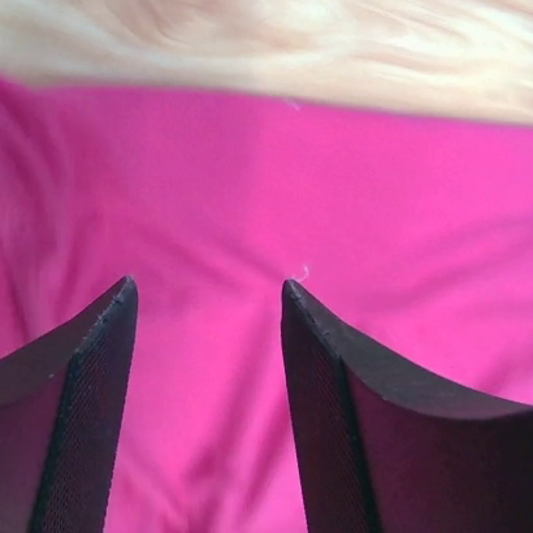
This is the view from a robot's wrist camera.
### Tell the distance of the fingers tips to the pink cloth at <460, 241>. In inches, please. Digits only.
9.2

